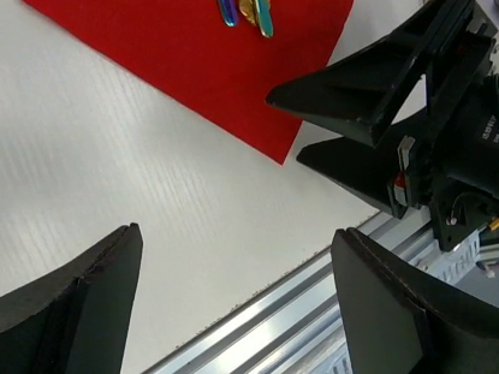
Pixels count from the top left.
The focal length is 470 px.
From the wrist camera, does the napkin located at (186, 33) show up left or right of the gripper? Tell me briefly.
Hmm, left.
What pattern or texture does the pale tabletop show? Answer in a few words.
Faint streaks, like wood grain
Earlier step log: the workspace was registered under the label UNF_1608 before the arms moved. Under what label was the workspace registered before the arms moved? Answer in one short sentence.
The workspace was registered under the label UNF_1608.
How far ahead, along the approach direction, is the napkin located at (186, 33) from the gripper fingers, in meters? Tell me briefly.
Roughly 0.180 m ahead of the tips.
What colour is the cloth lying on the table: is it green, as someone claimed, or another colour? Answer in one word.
Red
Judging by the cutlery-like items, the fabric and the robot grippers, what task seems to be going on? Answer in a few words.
Possibly setting or clearing a table
